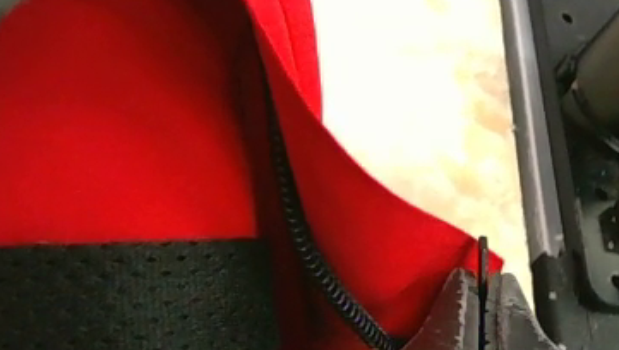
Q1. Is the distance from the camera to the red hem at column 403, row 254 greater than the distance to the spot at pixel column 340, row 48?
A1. no

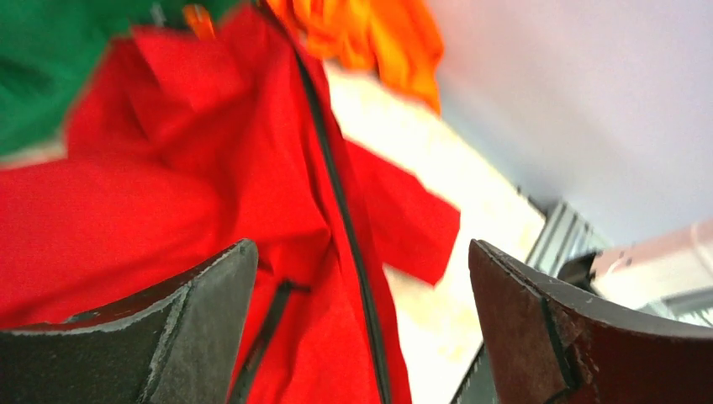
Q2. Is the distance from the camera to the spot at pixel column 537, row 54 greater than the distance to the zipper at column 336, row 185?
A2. yes

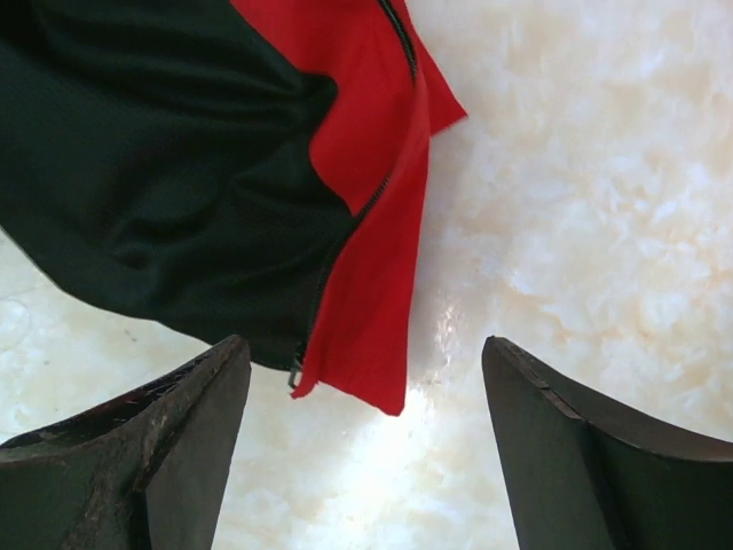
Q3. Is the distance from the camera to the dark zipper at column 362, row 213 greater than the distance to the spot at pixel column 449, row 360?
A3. no

